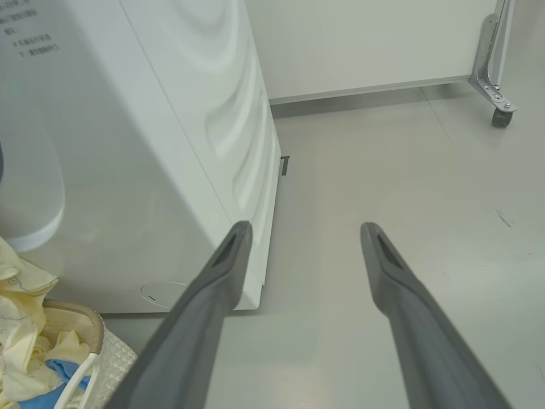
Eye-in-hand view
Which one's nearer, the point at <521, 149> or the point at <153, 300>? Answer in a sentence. Comparing the point at <521, 149> with the point at <153, 300>, the nearer to the camera is the point at <153, 300>.
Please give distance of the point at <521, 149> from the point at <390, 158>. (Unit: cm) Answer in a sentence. The distance from the point at <521, 149> to the point at <390, 158> is 27.3 cm.
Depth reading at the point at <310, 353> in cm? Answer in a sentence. Measured from the camera, the point at <310, 353> is 37.7 cm away.
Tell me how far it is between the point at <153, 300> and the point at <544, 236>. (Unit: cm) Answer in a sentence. Taking depth into account, the point at <153, 300> and the point at <544, 236> are 61.2 cm apart.
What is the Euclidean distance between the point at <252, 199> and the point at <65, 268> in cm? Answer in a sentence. In the real scene, the point at <252, 199> and the point at <65, 268> are separated by 25.0 cm, point to point.
